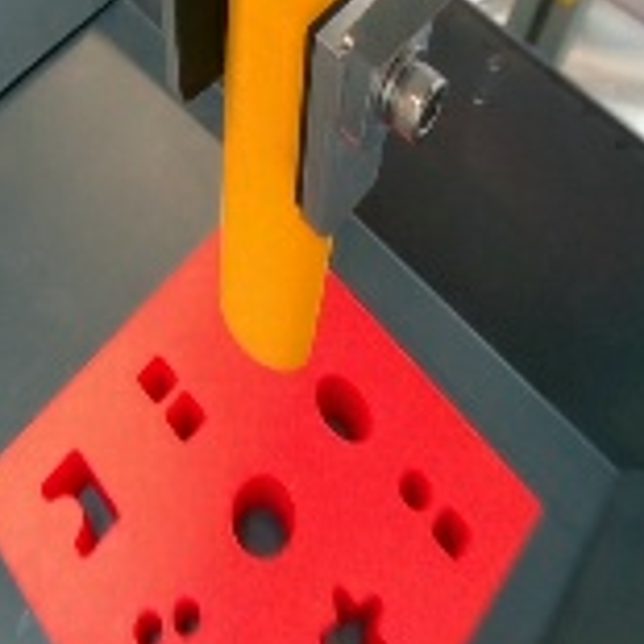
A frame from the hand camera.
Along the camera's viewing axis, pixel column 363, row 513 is 376 mm out.
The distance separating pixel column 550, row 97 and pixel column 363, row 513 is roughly 208 mm.
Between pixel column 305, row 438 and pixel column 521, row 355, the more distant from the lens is pixel column 521, row 355.
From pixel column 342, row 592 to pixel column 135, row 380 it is 148 mm.
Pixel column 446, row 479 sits 390 mm from the camera.
